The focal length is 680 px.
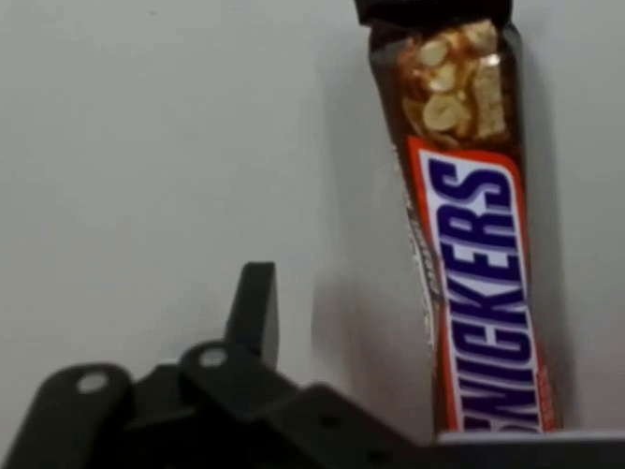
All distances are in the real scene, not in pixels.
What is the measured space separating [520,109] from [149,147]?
90 mm

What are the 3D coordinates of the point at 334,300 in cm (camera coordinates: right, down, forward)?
(0.6, 1.7, 18.0)

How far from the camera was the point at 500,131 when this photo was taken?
0.143m

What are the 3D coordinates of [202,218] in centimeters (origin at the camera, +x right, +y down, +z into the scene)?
(-2.8, -0.4, 17.6)

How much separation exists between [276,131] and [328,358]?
0.062 meters

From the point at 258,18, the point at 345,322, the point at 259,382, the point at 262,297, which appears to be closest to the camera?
the point at 259,382

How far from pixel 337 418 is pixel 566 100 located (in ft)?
0.357

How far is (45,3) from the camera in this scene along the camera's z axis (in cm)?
16.3

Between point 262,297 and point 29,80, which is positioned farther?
point 29,80

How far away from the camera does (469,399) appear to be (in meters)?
0.163

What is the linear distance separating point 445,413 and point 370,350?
2.6 centimetres

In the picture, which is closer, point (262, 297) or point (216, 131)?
point (262, 297)

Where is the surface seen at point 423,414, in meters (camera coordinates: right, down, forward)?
(0.030, 0.049, 0.189)

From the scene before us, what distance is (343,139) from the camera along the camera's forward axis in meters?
0.168

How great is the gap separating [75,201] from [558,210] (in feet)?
0.402

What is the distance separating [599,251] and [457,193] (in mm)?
52

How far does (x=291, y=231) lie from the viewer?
176mm

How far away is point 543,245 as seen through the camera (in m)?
0.173

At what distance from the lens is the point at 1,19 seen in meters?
0.164

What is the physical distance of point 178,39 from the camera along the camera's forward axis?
164 millimetres

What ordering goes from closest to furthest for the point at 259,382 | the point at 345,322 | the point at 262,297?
the point at 259,382 → the point at 262,297 → the point at 345,322

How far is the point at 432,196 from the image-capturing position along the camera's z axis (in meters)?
0.148

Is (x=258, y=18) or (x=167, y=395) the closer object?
(x=167, y=395)
